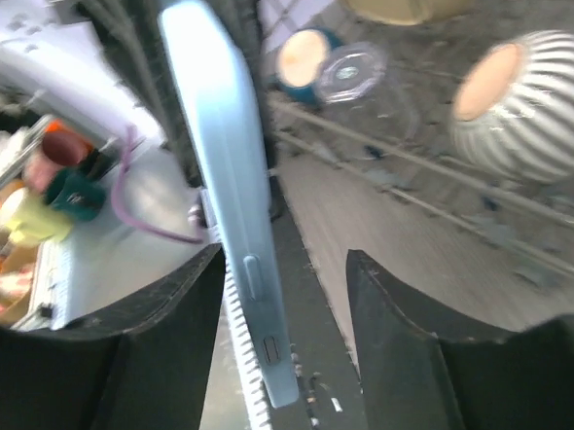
Q: What is the lateral distance, with direction, from the gripper tips to the striped bowl at (533, 104)?
A: Right 5.9 in.
Q: How far away from the fingertips is the phone at (227, 172)?
A: 2.9 in.
Q: Let me know the depth of the striped bowl at (533, 104).
A: 9.1 in.
